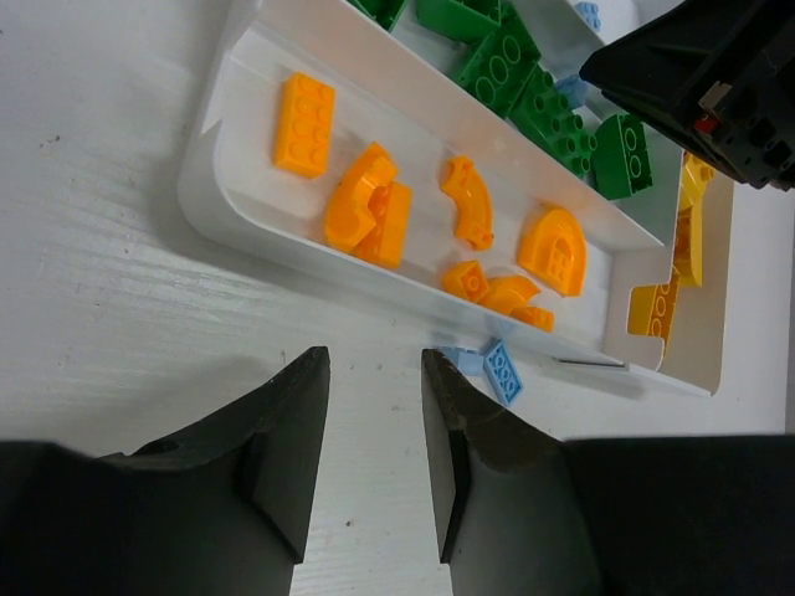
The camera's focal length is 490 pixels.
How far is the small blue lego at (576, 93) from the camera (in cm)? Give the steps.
Physical span ~ 1.7 cm
Edge pixels: (565, 78), (584, 103)
Span in pixels = sqrt((584 - 565)**2 + (103 - 78)**2) = 31 px
Depth = focal length * physical span / span in pixels = 490 * 1.7 / 31 = 26.9 cm
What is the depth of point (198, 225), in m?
0.151
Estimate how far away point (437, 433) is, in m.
0.102
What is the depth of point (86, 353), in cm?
13.6
